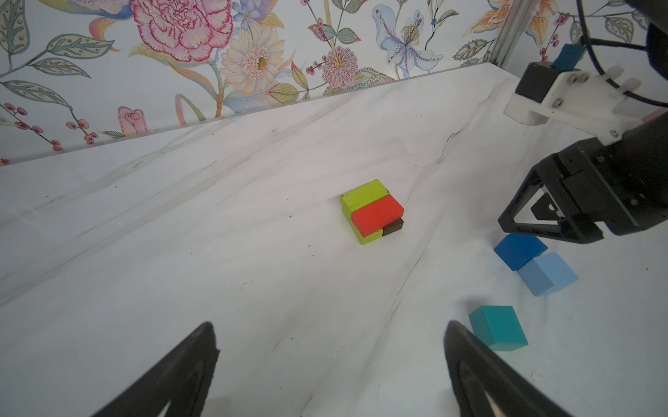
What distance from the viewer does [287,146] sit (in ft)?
1.39

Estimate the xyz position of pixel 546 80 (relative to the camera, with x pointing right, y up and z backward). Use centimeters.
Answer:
(18.6, 9.8, -20.2)

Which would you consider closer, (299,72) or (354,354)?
(354,354)

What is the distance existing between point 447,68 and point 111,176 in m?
0.80

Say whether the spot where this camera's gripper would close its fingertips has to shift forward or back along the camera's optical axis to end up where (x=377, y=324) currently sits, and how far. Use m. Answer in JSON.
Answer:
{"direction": "forward", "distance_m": 0.146}

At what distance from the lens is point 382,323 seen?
0.24 m

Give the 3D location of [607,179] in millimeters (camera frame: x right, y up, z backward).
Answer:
(190, 15, -160)

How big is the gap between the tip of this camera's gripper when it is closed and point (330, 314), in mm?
165

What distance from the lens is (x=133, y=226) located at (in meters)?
0.32

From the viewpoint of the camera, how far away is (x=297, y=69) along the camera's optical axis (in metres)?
0.52

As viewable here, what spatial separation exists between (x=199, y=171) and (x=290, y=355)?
30.4 centimetres

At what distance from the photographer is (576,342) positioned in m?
0.23

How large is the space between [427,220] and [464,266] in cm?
7.0

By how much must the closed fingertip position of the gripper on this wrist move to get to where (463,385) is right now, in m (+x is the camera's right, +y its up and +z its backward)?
(0.048, -0.010, 0.011)

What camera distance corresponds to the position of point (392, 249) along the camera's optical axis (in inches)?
11.54

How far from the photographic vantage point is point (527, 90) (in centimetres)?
21.6

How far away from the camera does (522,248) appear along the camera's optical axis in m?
0.26

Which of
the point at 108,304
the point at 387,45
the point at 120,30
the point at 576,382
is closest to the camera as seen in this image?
the point at 576,382

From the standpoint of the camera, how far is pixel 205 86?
481mm

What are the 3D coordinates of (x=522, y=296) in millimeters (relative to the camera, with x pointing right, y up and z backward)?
(208, -96, -254)

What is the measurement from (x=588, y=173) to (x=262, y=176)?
0.36m

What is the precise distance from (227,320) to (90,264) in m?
0.20

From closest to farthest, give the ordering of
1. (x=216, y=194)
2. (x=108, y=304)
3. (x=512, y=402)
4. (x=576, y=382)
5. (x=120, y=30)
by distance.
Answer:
(x=512, y=402) < (x=576, y=382) < (x=108, y=304) < (x=216, y=194) < (x=120, y=30)

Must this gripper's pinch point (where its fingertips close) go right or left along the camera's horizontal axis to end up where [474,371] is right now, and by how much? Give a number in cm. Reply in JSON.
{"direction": "right", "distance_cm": 4.7}

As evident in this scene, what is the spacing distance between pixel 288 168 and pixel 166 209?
0.607 ft

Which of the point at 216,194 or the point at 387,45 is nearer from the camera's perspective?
the point at 216,194
